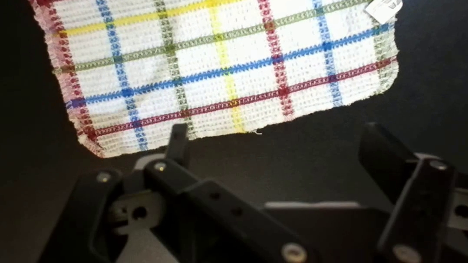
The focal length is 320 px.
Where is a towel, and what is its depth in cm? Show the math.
Pixel: (215, 45)
Endpoints: (48, 54), (397, 54)
Span in the image = 397 − 48 = 349 px
Physical span ≈ 29.0 cm
Depth = focal length × physical span / span in the image = 320 × 29.0 / 349 = 26.6 cm
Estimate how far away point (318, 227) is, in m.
0.089
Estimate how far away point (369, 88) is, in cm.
28.1
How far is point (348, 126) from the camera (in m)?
0.291
